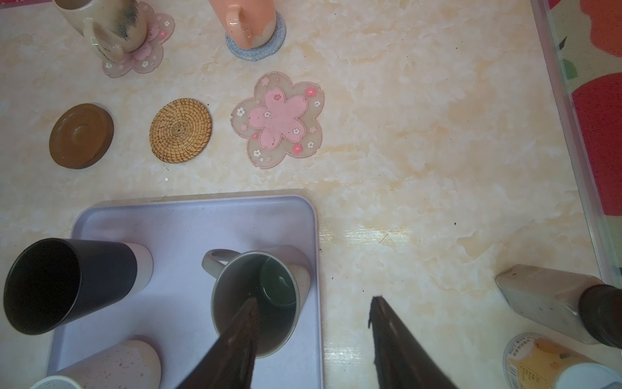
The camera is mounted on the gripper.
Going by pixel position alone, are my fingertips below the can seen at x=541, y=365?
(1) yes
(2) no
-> (2) no
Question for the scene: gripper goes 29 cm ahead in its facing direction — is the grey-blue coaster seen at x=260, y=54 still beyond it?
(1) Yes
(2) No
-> (1) Yes
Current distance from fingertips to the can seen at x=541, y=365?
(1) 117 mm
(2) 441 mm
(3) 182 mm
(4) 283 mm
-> (4) 283 mm
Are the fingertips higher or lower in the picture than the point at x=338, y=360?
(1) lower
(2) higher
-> (2) higher
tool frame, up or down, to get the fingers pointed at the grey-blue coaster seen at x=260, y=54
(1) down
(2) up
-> (2) up
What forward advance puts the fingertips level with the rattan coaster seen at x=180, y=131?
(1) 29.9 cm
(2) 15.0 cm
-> (1) 29.9 cm
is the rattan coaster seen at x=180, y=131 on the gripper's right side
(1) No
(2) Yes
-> (1) No
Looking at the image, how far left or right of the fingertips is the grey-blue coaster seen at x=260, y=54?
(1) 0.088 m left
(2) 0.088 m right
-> (1) 0.088 m left
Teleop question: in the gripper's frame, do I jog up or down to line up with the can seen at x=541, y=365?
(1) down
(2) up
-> (1) down
